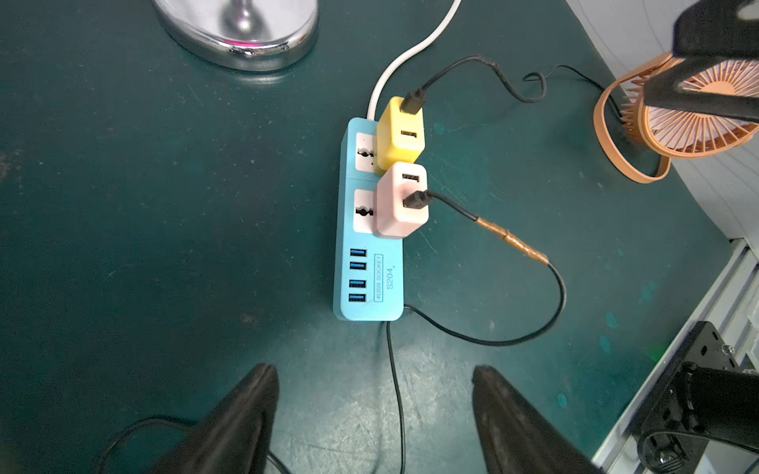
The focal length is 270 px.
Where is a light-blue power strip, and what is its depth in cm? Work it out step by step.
Pixel: (367, 298)
Opposite edges: (367, 320), (373, 121)
Size in the image = sqrt((373 - 367)**2 + (320 - 121)**2) = 199 px
Real size ~ 15.4 cm
Depth = focal length * real size / size in the image = 270 * 15.4 / 199 = 20.9 cm
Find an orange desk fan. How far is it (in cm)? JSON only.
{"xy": [681, 134], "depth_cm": 32.9}
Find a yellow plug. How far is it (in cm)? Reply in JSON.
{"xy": [399, 139], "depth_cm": 18.5}
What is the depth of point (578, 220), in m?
0.320
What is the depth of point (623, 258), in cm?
32.8
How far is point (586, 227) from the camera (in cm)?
32.1
